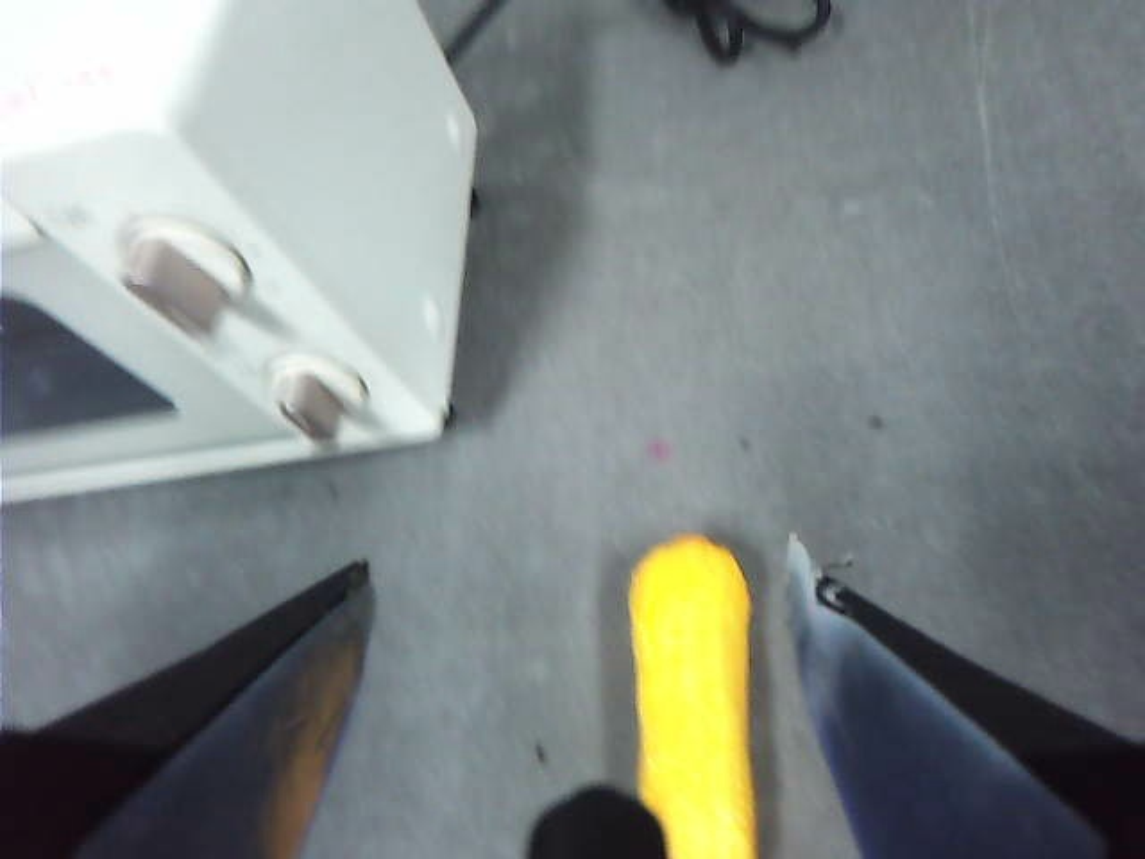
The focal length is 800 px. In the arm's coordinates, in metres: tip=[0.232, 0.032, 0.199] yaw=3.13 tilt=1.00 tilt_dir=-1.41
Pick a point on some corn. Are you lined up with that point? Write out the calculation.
Corn: at (693, 688)
Where the gripper would land if it went straight down: (721, 812)
Gap right in the image ≈ -0.005 m
Gap up in the image ≈ 0.038 m
Image right, in the arm's axes = (cos(yaw), sin(yaw)) = (cos(3.13), sin(3.13)) = (-1.000, 0.012)
Image up, in the arm's axes = (-sin(yaw), cos(yaw)) = (-0.012, -1.000)
Move = gap right * image right + gap up * image up = -0.005 * (-1.000, 0.012) + 0.038 * (-0.012, -1.000) = (0.005, -0.038) m
New position = tip + move = (0.232, 0.032) + (0.005, -0.038) = (0.237, -0.006) m
Length of the move = sqrt(0.005^2 + (-0.038)^2) = 0.038 m
Lined up (within 0.02 m)? 0.038 >= 0.02, so no
